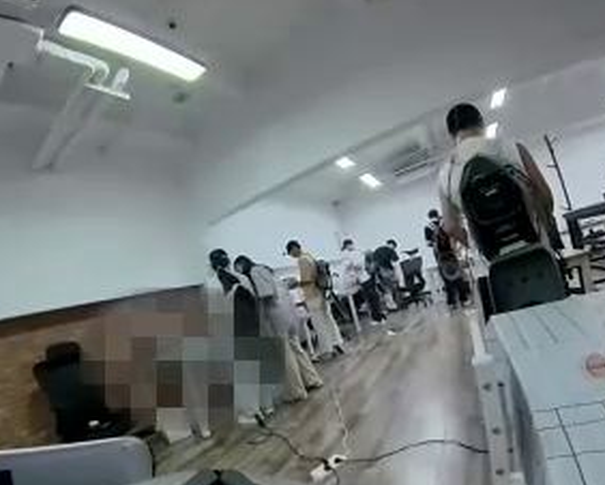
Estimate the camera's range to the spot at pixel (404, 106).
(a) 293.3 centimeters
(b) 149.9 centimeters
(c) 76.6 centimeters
(a)
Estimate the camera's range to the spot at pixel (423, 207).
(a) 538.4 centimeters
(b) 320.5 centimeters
(a)
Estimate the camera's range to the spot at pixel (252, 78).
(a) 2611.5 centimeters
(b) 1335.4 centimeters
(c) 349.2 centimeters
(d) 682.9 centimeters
(c)
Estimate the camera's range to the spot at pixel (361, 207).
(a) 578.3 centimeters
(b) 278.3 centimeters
(a)
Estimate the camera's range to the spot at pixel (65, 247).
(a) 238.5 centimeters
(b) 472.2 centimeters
(a)
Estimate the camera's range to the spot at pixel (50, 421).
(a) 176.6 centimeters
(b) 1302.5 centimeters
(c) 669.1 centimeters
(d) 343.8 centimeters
(a)
